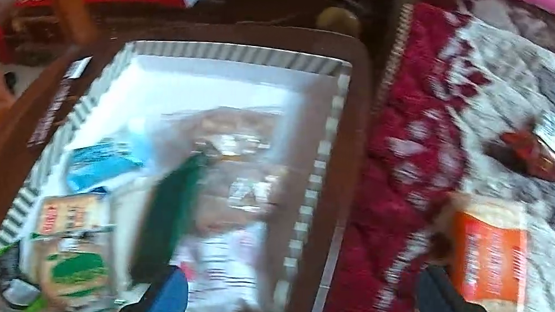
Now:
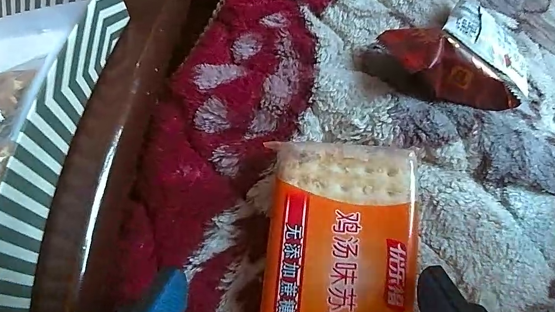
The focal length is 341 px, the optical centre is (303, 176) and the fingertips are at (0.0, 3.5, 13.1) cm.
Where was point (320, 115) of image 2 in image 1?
[472, 180]
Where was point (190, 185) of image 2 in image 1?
[395, 214]
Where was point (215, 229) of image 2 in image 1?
[414, 240]
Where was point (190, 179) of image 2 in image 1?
[396, 211]
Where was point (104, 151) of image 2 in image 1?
[344, 186]
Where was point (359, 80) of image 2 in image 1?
[489, 161]
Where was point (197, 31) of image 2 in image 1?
[372, 109]
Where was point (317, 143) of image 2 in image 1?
[475, 195]
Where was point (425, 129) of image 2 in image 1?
[525, 192]
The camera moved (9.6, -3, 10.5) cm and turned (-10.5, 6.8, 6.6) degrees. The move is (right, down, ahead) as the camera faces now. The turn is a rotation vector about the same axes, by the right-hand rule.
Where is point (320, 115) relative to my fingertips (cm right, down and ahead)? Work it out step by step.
Match in image 1: (472, 180)
Lens distortion: too large to triangulate
Depth ≈ 15.8 cm
Right of the camera = (x − centre x) × depth / focal length = (320 − 303) × 15.8 / 341 = 0.8 cm
Down from the camera = (y − centre y) × depth / focal length = (115 − 176) × 15.8 / 341 = -2.8 cm
From the fingertips = (right, down, depth) − fingertips = (0.8, -2.8, 15.8) − (0.0, 3.5, 13.1) = (0.8, -6.3, 2.7) cm
Between the fingers? no
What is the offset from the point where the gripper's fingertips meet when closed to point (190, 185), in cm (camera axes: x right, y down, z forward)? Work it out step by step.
Match in image 1: (395, 214)
Lens distortion: small
With the camera's turn undone = (395, 214) rotated by (10.5, -6.8, -6.6) degrees = (353, 143)
Disparity in x = 353 − 190 = 163 px
Pixels from centre = 353 − 303 = 50 px
Depth = (focal length × move right − pixels from centre × move ahead) / disparity = (341 × 9.6 − 50 × 10.5) / 163 = (3273.6 − 525) / 163 = 2748.6 / 163 = 16.9 cm
Right of the camera ≈ -5.8 cm
Down from the camera ≈ 0.4 cm
From the fingertips = (right, down, depth) − fingertips = (-5.8, 0.4, 16.9) − (0.0, 3.5, 13.1) = (-5.8, -3.1, 3.8) cm
Between the fingers? no
